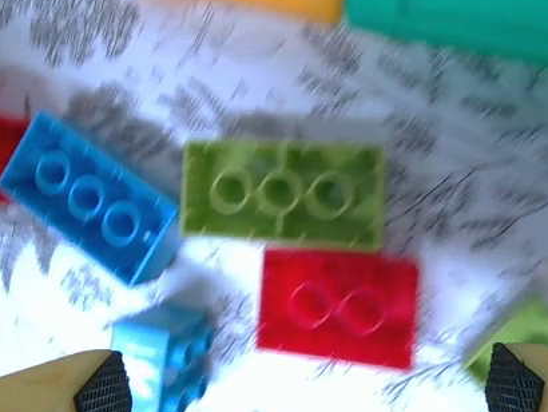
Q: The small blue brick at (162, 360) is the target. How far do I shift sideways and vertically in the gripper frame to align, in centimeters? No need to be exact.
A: 4cm to the left, 5cm down
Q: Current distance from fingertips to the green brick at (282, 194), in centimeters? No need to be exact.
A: Approximately 8cm
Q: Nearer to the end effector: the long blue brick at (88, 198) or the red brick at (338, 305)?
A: The red brick
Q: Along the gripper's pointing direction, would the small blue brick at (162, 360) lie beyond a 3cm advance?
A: Yes
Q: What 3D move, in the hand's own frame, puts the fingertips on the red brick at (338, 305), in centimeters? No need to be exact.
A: 1cm to the right, 3cm down, 6cm forward
